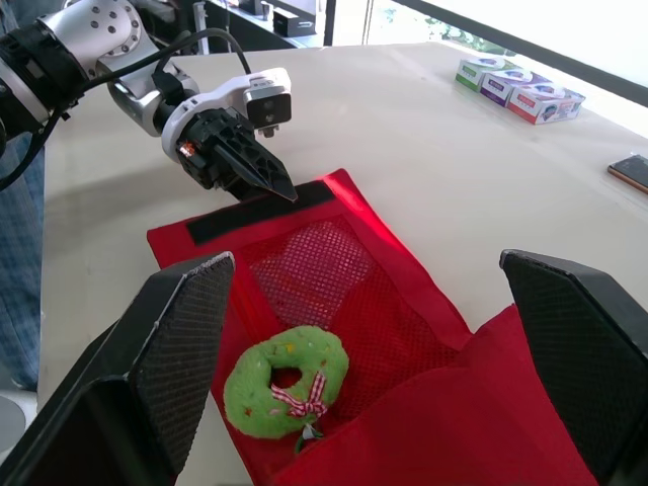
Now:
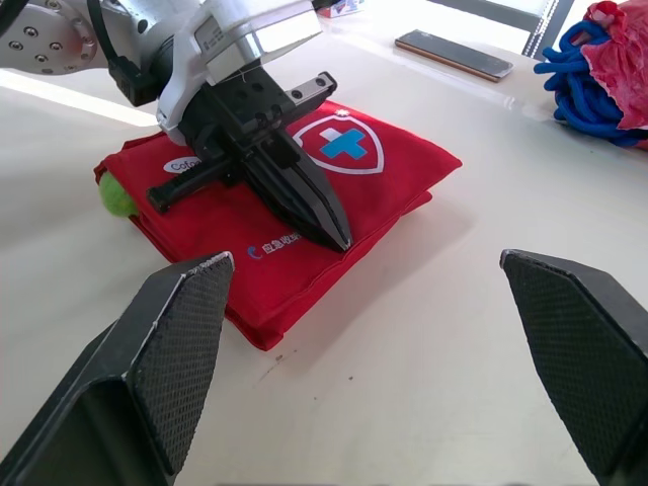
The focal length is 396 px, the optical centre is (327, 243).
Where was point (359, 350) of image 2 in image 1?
out of view
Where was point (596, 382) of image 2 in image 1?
on the gripper
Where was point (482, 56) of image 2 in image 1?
out of view
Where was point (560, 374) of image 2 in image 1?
on the gripper
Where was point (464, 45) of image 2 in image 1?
out of view
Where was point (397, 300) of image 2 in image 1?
out of view
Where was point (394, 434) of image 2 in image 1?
out of view
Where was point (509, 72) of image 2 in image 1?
out of view
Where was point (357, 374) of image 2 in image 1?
out of view
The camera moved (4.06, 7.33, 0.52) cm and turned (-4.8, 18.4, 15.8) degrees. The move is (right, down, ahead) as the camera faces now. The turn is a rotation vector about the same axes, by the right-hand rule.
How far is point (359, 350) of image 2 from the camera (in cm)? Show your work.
Same point in image 1: out of view, so can't triangulate
Depth by eye ≈ 20.5 cm
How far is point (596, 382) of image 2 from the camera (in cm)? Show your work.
Same point in image 1: it moves with the camera, so can't triangulate
Depth by eye ≈ 6.7 cm
